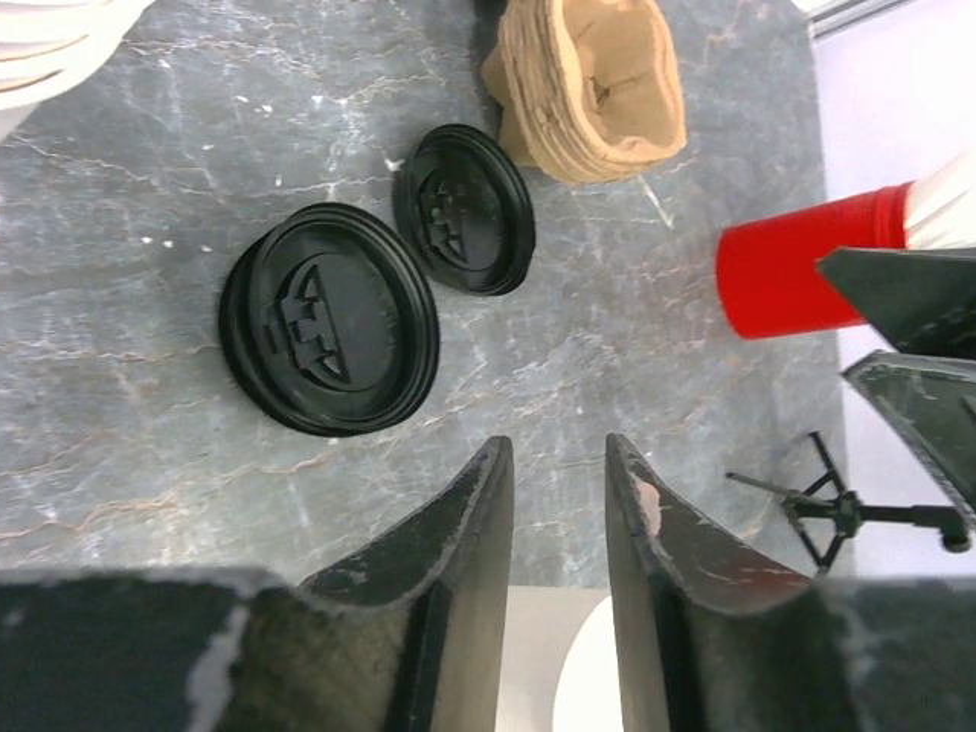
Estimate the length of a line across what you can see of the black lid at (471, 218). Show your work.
Physical span ≈ 8.9 cm
Edges: (417, 145), (519, 283)
Apparent span = sqrt((519 - 417)^2 + (283 - 145)^2) = 172 px
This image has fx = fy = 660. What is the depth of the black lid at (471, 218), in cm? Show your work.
Depth = focal length * physical span / apparent span = 660 * 8.9 / 172 = 34.2 cm
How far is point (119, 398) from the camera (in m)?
0.237
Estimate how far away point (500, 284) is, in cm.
36.4
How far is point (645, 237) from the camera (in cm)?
49.5
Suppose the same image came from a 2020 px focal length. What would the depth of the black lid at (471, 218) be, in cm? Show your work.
Depth = focal length * physical span / apparent span = 2020 * 8.9 / 172 = 104.5 cm
